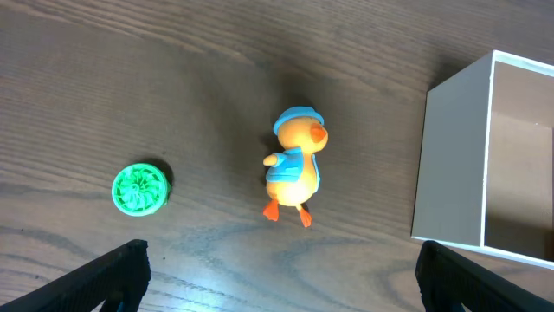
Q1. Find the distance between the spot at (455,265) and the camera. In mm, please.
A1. The depth is 78 millimetres.

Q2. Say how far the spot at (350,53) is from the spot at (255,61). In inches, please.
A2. They're about 4.8 inches apart.

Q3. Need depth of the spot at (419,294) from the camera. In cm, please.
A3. About 31.4 centimetres from the camera.

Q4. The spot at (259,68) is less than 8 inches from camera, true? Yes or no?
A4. No

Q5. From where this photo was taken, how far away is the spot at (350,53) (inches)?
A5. 14.2 inches.

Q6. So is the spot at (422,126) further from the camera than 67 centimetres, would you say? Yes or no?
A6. No

